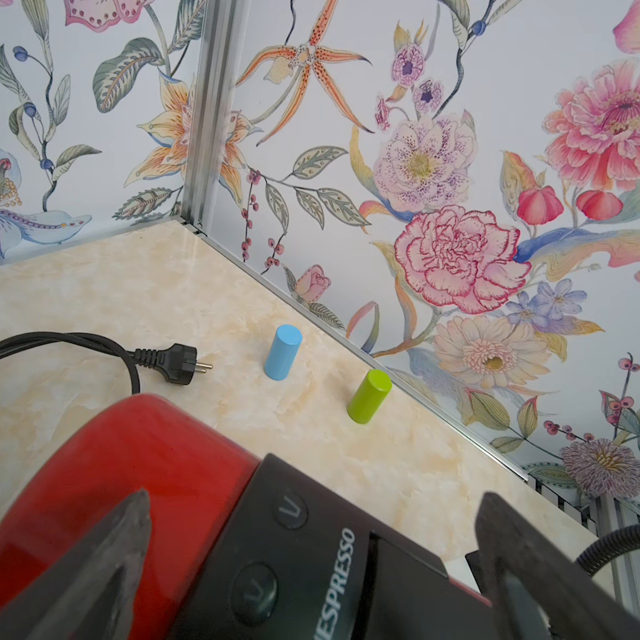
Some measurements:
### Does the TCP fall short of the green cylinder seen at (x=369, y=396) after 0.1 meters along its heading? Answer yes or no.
yes

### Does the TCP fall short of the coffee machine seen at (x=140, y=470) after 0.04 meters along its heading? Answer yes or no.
no

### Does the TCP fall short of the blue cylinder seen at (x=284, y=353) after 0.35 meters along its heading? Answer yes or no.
no

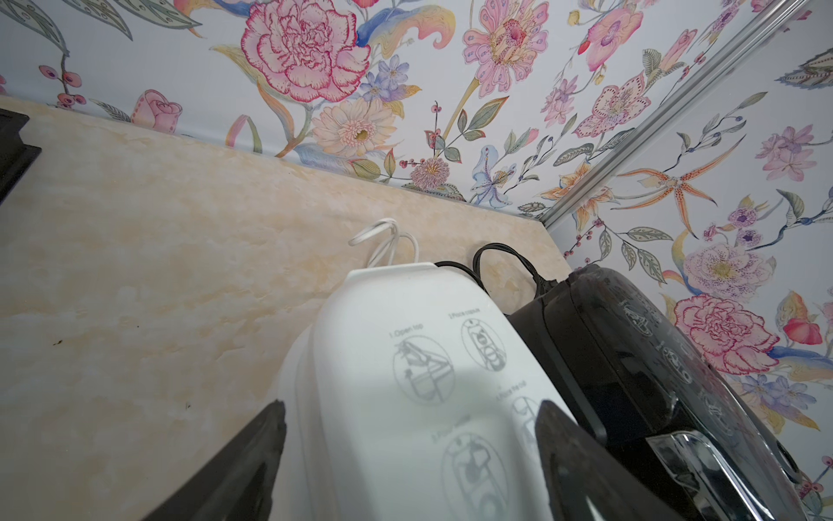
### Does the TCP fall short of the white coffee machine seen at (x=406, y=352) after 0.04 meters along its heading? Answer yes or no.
no

